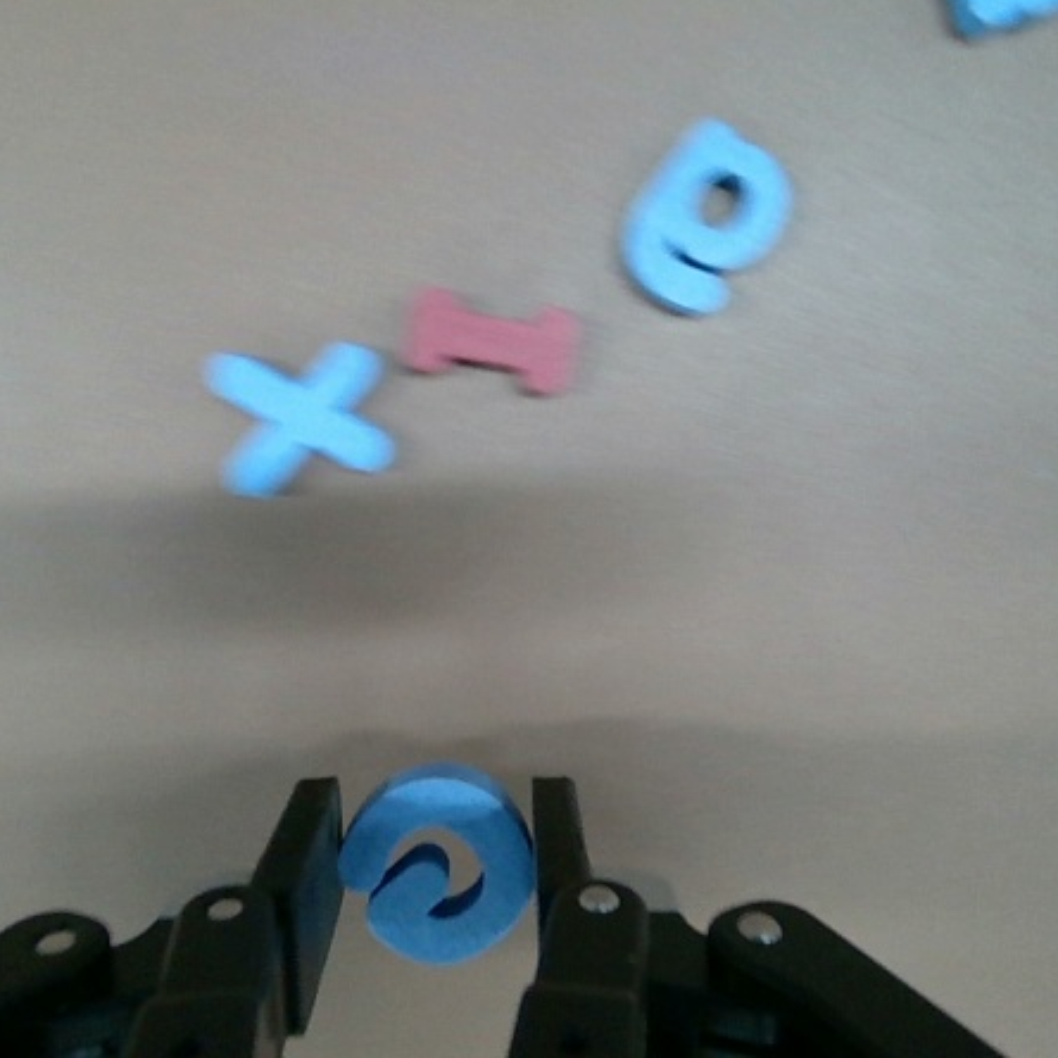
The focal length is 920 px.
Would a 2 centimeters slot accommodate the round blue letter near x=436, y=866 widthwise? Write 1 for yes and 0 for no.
0
